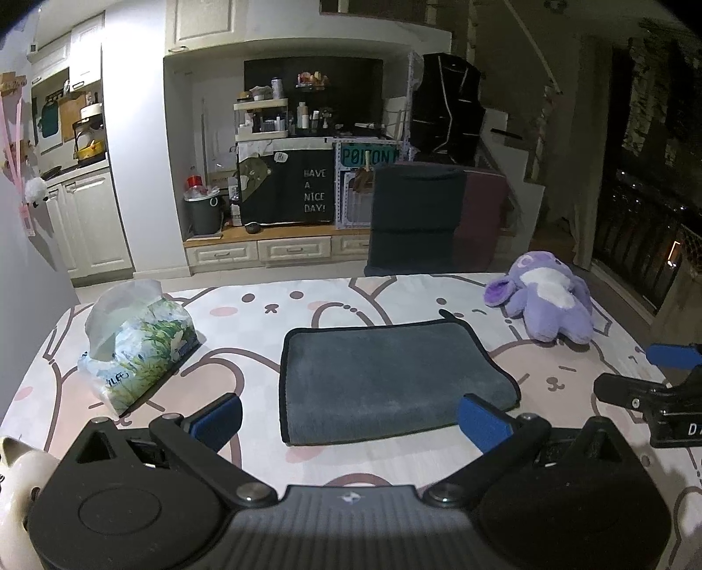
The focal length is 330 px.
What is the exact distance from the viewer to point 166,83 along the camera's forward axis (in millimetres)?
1305

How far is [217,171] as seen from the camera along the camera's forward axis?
208.0 cm

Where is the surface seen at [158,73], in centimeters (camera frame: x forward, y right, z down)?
(121.5, -109.0, -140.5)

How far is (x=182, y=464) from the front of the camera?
0.232 feet

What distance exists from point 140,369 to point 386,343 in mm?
341

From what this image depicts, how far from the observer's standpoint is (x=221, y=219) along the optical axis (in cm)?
203.0

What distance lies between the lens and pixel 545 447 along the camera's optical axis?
3.33 inches

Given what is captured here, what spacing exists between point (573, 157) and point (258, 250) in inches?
110.81

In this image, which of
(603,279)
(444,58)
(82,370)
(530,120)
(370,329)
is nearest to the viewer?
(82,370)

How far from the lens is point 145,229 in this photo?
1.80 m

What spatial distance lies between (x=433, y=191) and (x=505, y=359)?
879 millimetres

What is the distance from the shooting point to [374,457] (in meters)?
0.34

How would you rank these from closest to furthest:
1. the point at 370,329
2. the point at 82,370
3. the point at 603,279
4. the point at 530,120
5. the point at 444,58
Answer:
1. the point at 82,370
2. the point at 370,329
3. the point at 444,58
4. the point at 530,120
5. the point at 603,279

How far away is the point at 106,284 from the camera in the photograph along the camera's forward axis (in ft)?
6.37

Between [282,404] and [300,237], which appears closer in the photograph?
[282,404]

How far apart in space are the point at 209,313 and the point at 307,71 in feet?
6.74

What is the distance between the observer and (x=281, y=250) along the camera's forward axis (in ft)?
6.81

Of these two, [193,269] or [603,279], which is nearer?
[193,269]

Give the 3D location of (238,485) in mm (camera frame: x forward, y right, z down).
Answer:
(63, -24, 36)

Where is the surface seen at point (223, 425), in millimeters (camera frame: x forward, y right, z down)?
(119, -50, 42)

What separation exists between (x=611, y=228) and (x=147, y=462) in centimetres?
326.7

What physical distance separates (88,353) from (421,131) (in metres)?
1.96

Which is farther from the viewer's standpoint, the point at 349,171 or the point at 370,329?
the point at 349,171
